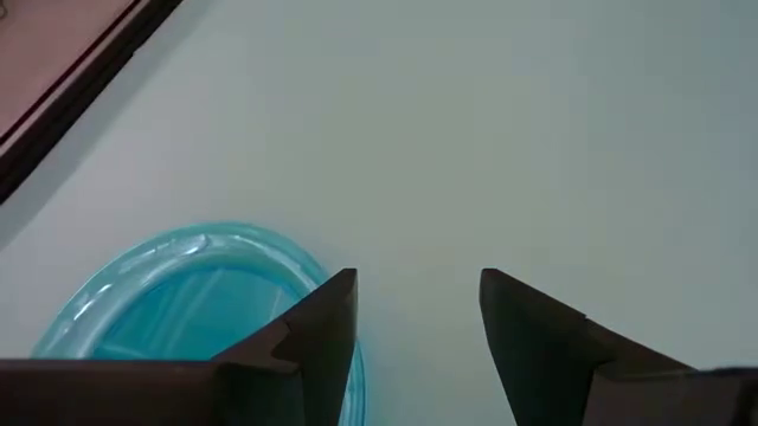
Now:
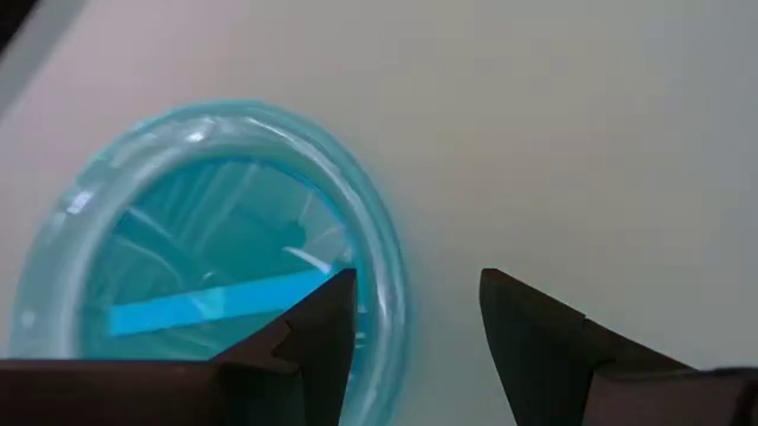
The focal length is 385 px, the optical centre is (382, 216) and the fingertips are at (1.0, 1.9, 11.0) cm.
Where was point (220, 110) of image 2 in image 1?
[211, 227]
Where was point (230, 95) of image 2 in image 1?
[218, 216]
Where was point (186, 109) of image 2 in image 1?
[182, 227]
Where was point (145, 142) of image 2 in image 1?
[145, 257]
